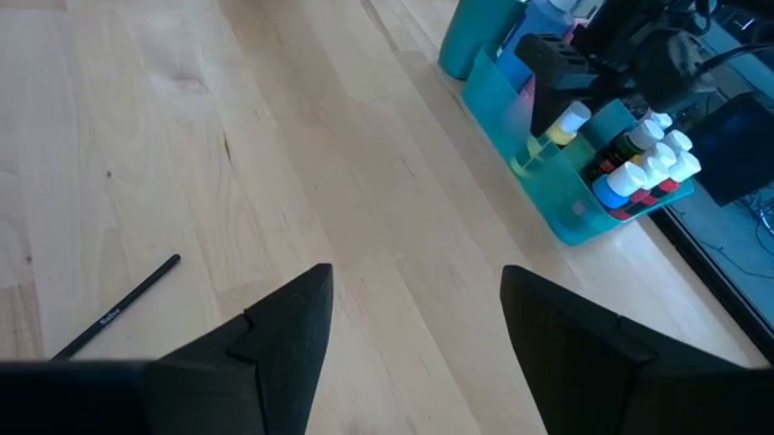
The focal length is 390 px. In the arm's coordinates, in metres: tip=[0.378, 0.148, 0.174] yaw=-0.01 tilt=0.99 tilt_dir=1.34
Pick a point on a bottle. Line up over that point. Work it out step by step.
Bottle: pixel (635, 140)
Spot straight below the gripper: (310, 396)
Offset right in the image ~ 0.320 m
Offset up in the image ~ 0.265 m
Image right, in the arm's axes = (cos(yaw), sin(yaw)) = (cos(-0.01), sin(-0.01)) = (1.000, -0.010)
Image up, in the arm's axes = (-sin(yaw), cos(yaw)) = (0.010, 1.000)
Move = offset right * image right + offset up * image up = 0.320 * (1.000, -0.010) + 0.265 * (0.010, 1.000) = (0.323, 0.262) m
Target = tip + move = (0.378, 0.148) + (0.323, 0.262) = (0.701, 0.410) m
Distance to move = sqrt(0.323**2 + 0.262**2) = 0.416 m
Lined up already (within 0.02 m)? 0.416 >= 0.02, so no
